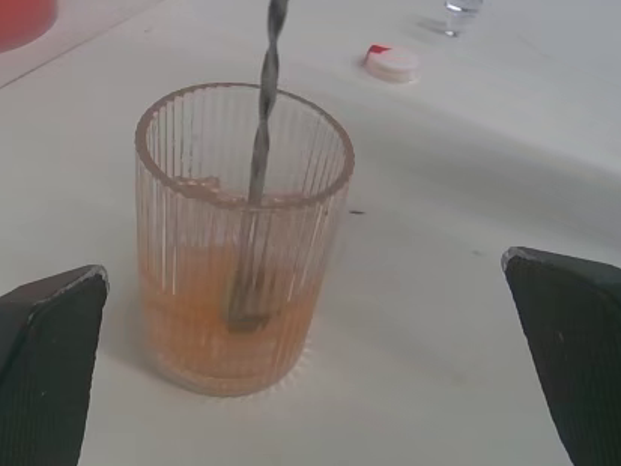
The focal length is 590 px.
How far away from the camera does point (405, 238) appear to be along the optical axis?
29.9 cm

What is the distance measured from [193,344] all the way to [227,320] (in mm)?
19

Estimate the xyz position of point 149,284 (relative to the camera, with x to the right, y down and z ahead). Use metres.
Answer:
(-0.056, 0.018, 0.205)

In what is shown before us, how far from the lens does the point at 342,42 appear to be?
452 mm

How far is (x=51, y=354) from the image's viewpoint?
74 millimetres

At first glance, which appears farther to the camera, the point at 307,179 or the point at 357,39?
the point at 357,39

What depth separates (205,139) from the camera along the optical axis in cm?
20.7

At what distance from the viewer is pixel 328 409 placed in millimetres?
225

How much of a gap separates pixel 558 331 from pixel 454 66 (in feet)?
1.281

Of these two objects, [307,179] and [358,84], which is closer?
[307,179]

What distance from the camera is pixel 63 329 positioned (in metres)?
0.079

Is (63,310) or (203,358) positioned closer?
(63,310)

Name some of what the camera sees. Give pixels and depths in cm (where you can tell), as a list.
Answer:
- liquid (193, 325): 19.8 cm
- clear stopper (462, 5)

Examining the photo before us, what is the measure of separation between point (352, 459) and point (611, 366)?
5.92 inches

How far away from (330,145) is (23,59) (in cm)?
27.5

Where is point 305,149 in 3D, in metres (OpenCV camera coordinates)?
(-0.001, -0.029, 0.206)

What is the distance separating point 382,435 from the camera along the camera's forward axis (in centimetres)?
22.0

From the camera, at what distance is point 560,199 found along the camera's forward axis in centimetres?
34.4
